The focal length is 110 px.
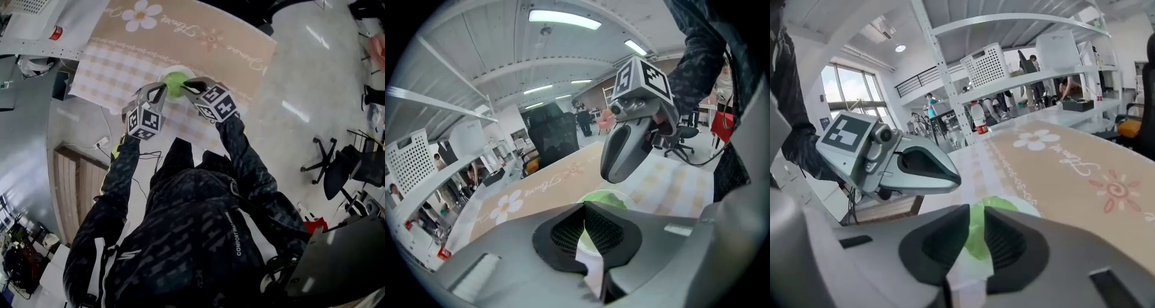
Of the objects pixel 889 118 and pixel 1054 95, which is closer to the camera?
pixel 1054 95

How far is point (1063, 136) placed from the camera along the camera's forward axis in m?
0.305

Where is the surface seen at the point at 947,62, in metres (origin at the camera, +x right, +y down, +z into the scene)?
(-0.173, -0.876, 0.901)

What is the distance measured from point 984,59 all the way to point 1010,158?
1.893 ft

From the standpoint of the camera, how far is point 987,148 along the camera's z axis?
48.9 cm

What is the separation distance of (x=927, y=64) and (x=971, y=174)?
6895mm

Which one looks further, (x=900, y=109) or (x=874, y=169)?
(x=900, y=109)

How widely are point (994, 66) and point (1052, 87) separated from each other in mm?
3850

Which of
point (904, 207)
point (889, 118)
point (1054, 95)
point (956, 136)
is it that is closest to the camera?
point (904, 207)

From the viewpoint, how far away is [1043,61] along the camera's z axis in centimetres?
50.6

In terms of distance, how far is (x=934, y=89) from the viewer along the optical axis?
5.559 metres

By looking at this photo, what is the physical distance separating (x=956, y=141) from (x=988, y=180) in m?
2.232

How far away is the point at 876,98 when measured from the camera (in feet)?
14.490

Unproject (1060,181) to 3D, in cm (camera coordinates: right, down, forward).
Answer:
(20.6, 6.1, 18.5)

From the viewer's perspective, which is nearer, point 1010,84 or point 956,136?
point 1010,84

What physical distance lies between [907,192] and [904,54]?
7482 mm

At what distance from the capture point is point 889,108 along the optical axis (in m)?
4.965

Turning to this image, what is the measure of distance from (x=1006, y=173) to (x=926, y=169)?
21.7 centimetres

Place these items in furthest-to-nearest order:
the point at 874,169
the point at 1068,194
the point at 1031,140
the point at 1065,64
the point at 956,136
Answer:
the point at 956,136 → the point at 1065,64 → the point at 1031,140 → the point at 1068,194 → the point at 874,169

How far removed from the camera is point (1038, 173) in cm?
23.5

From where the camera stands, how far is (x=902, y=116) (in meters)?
5.479

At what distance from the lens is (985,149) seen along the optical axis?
1.594 ft

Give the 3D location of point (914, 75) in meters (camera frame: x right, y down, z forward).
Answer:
(-2.704, -4.188, 5.207)
